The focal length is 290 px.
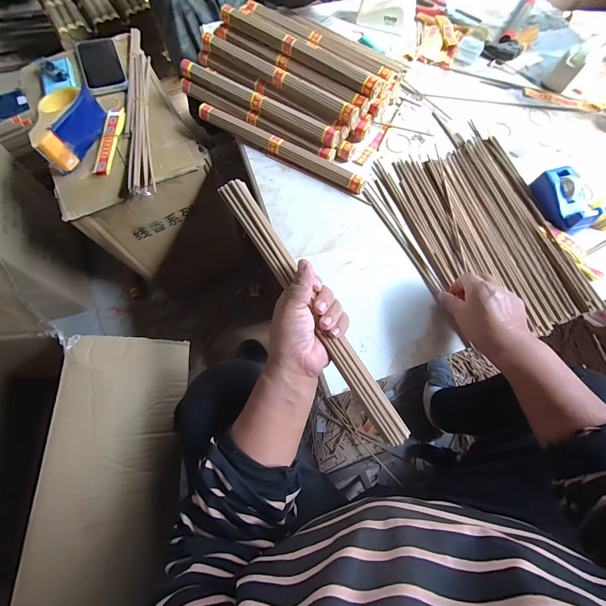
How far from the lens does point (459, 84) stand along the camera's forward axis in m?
0.57

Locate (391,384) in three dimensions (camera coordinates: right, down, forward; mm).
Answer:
(241, 224, 790)

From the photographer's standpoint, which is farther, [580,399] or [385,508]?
[580,399]

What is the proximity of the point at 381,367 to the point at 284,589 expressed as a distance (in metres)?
0.25

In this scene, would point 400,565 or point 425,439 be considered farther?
point 425,439

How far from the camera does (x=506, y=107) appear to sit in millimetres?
551

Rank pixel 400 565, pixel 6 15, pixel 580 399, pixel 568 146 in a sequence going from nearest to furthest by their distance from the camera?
1. pixel 400 565
2. pixel 580 399
3. pixel 568 146
4. pixel 6 15

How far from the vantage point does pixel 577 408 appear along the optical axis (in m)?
0.27

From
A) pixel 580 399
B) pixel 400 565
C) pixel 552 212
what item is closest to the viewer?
pixel 400 565

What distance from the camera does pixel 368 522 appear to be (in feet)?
0.71

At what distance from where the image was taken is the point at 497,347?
1.027 ft

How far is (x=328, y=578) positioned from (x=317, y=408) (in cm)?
58.4

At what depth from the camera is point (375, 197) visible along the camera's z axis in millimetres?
472

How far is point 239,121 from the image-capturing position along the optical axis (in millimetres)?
500

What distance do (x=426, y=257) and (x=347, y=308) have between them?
0.15 m

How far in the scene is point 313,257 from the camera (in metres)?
0.43

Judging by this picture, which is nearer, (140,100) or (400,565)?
(400,565)

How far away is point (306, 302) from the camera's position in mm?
285

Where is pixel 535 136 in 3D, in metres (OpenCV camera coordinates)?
(0.420, -0.302, 0.522)

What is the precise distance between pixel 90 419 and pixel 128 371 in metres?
0.07

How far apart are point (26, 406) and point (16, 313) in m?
0.51

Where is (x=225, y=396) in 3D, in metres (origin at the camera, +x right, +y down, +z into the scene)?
(-0.092, 0.111, 0.342)

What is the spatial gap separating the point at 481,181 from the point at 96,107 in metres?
0.69
